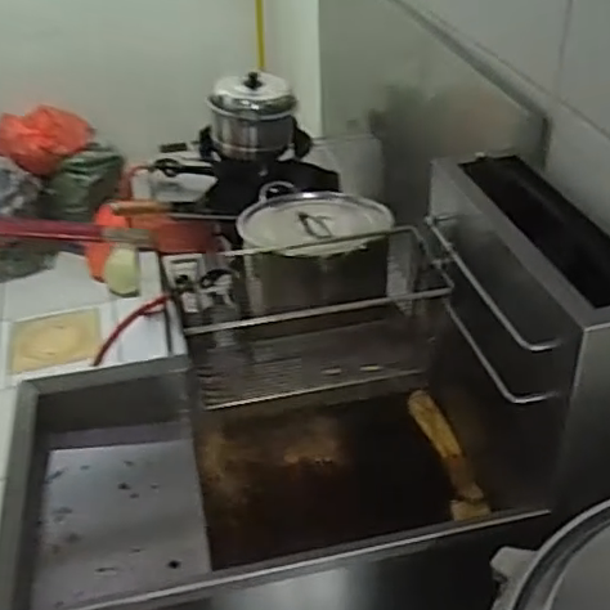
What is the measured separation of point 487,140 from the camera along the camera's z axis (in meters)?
1.96

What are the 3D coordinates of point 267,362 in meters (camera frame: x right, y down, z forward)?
(-0.051, 0.077, 1.004)

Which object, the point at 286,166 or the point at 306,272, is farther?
the point at 286,166

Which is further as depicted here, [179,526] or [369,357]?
[369,357]

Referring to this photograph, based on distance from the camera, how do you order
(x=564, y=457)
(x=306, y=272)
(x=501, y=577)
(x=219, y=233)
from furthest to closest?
(x=219, y=233), (x=306, y=272), (x=564, y=457), (x=501, y=577)

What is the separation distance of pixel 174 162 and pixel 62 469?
1415mm

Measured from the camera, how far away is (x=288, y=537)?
41.21 inches

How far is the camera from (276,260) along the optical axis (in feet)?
4.03

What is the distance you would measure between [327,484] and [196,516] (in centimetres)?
21.0

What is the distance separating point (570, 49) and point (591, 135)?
0.665ft

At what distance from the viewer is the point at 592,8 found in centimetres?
103.2

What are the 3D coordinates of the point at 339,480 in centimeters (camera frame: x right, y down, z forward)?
(5.0, 25.9, 109.6)

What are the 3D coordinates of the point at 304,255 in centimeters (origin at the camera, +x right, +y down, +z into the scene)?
(-0.1, -7.9, 119.0)

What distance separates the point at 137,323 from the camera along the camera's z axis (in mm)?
1625

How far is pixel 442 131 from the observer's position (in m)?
2.04

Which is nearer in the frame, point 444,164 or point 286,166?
point 444,164

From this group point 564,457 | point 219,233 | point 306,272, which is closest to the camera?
point 564,457

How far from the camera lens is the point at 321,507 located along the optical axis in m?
1.07

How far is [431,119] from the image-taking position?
2039 mm

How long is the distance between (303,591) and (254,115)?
4.179ft

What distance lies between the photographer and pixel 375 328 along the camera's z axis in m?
1.04

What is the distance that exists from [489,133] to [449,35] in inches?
28.81

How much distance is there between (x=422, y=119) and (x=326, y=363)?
1.21 meters
